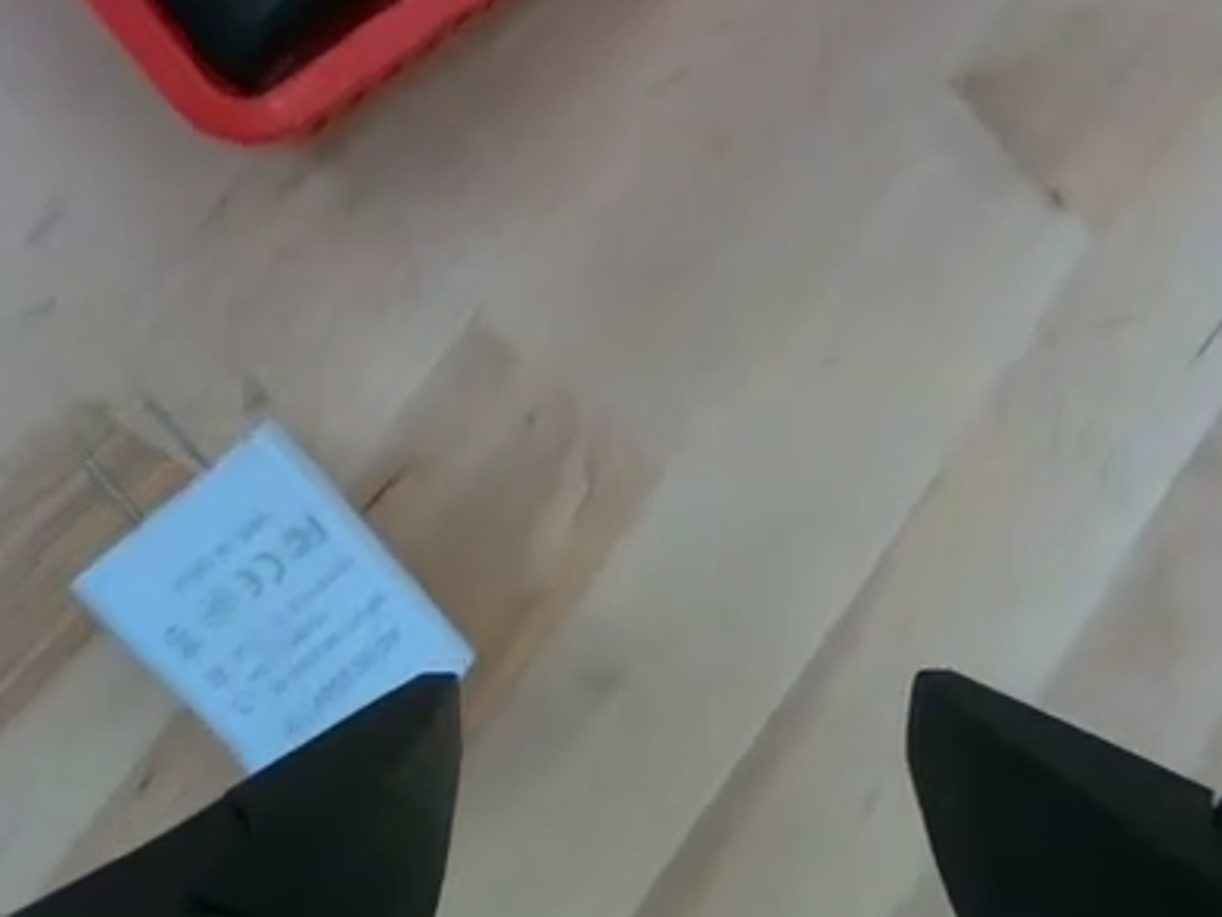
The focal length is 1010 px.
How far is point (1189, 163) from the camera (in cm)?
21.1
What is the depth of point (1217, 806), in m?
0.073
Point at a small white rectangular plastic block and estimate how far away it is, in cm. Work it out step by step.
Location: (272, 595)
Endpoints: (182, 700), (375, 534)
Size in pixels = √((375 − 182)² + (700 − 534)²) = 255 px
True size ≈ 3.6 cm
Depth = focal length × true size ÷ size in pixels = 1010 × 3.6 ÷ 255 = 14.3 cm
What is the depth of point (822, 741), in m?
0.195
